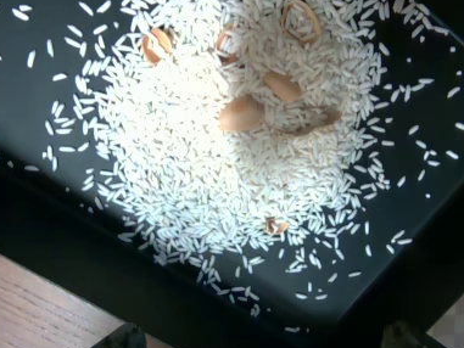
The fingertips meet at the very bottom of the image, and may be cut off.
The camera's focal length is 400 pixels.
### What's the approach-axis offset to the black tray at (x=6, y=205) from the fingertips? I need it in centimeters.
8.1 cm

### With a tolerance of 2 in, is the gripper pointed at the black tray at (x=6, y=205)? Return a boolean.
false

